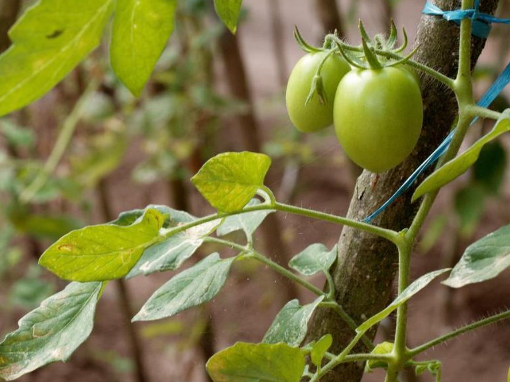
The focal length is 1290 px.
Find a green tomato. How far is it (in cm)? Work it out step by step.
Pixel: (378, 116)
Opposite edges: (373, 172), (383, 68)
Size in the image = sqrt((383 - 373)**2 + (172 - 68)**2) = 104 px
Physical size ~ 5.5 cm
Depth = focal length * physical size / size in the image = 1290 * 5.5 / 104 = 68.2 cm
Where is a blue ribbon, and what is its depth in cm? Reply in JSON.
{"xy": [479, 32], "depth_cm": 71.1}
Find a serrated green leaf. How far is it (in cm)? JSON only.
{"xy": [45, 48], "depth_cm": 61.8}
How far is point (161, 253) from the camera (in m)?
0.710
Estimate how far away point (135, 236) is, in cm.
67.2
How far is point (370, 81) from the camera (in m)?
0.675
